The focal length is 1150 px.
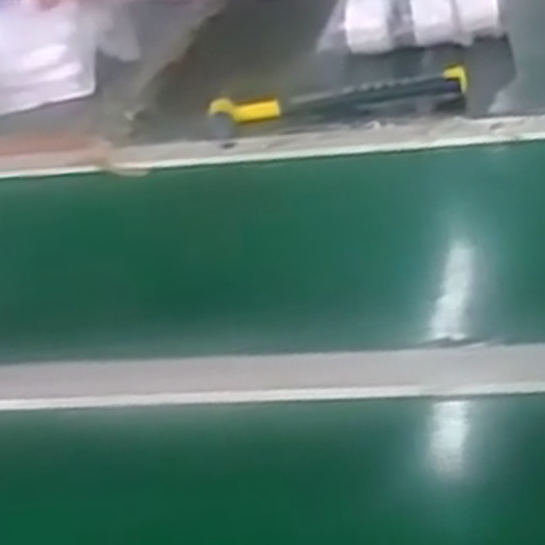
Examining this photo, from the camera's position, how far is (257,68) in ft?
5.320

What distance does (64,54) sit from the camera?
1189mm

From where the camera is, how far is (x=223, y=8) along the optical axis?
61.48 inches

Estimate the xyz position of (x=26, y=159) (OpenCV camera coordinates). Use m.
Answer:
(-0.242, -0.112, 1.161)

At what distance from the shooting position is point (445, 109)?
1.067m

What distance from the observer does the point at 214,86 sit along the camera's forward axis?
5.248 feet

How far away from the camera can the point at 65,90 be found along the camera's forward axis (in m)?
1.201

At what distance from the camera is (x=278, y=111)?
42.81 inches

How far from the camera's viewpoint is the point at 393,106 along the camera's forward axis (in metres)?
1.075

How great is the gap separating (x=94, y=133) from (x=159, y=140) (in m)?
0.061

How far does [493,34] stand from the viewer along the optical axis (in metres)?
1.166

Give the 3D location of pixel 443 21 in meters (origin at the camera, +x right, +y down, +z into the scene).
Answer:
(0.175, -0.255, 1.164)

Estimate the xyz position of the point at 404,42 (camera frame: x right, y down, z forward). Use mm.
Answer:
(136, -235, 1177)
